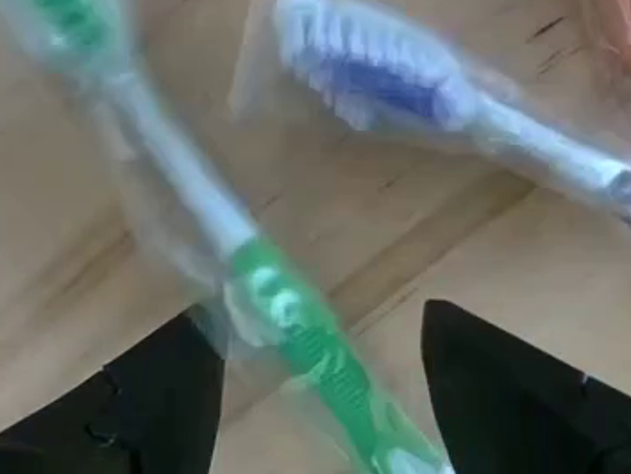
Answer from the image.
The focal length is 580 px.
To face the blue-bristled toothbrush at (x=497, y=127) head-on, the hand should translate 32 millimetres to the right and 37 millimetres up.
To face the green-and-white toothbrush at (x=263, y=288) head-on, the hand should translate 11 millimetres to the left and 9 millimetres up.
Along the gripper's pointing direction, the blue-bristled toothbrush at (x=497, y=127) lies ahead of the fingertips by 9 millimetres.
